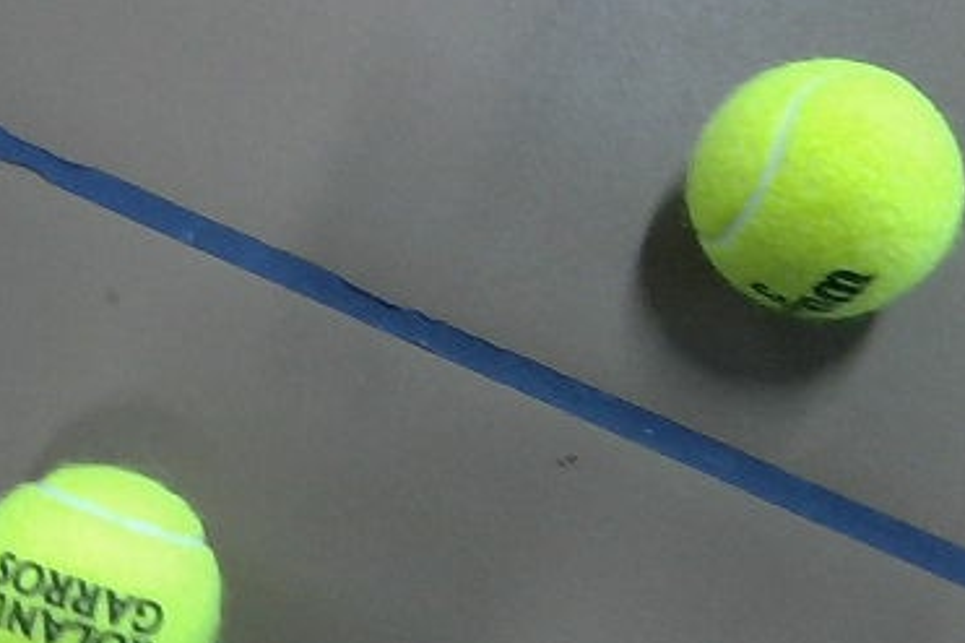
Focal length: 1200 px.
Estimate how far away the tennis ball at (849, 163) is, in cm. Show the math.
True span: about 6.5 cm
Edge pixels: (730, 283), (920, 94)
Span in pixels = sqrt((920 - 730)^2 + (283 - 94)^2) = 268 px
Distance from the camera = focal length * true span / span in pixels = 1200 * 6.5 / 268 = 29.1 cm
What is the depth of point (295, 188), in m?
0.366
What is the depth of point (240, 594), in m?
0.352
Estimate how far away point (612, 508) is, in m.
0.348
